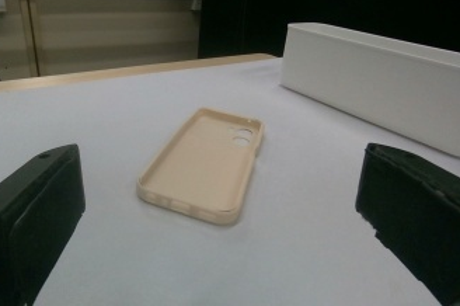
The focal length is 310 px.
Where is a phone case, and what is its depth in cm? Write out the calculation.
Location: (204, 164)
Edge pixels: (161, 150), (250, 176)
Apparent size = sqrt((250 - 161)^2 + (176 - 150)^2) = 93 px
True size: about 8.4 cm
Distance = focal length * true size / apparent size = 310 * 8.4 / 93 = 28.0 cm
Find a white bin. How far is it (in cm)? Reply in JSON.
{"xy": [389, 80], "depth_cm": 36.2}
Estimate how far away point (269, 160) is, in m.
0.299
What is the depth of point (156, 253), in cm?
19.3
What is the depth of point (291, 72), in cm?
46.3
